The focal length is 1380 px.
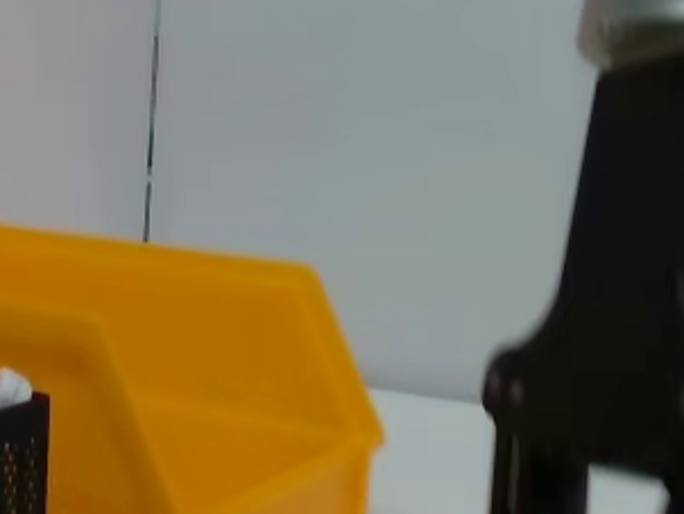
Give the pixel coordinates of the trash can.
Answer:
(150,415)

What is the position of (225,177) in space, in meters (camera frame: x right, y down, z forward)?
(-0.076, -0.052, 0.892)

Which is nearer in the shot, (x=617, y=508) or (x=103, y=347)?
(x=103, y=347)

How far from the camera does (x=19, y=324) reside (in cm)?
41.4

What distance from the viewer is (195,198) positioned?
90.1 centimetres

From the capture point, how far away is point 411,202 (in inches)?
33.56

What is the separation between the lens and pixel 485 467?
2.309 ft

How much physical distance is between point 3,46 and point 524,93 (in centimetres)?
30.3

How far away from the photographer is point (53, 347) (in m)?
0.410

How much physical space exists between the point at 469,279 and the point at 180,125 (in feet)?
0.709

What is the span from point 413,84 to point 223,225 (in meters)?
0.158

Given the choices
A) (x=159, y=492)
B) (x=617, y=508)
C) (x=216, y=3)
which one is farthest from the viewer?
(x=216, y=3)

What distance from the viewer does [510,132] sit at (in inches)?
32.54

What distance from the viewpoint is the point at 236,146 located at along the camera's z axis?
88.7 centimetres

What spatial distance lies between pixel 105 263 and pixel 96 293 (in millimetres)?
13

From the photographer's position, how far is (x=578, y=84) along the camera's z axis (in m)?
0.808

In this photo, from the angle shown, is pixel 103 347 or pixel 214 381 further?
pixel 214 381

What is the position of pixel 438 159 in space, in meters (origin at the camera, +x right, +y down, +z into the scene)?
(0.059, -0.060, 0.843)
